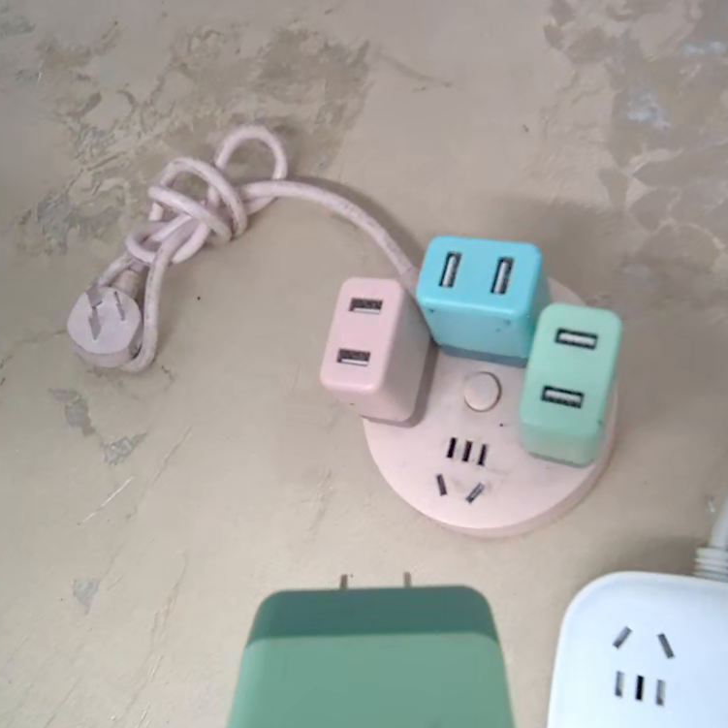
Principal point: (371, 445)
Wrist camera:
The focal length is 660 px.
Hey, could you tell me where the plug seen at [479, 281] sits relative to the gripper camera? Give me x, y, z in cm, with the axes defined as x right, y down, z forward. (3.7, -5.2, 21.8)
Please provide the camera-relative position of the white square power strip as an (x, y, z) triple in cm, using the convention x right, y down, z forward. (11.2, 7.8, 20.9)
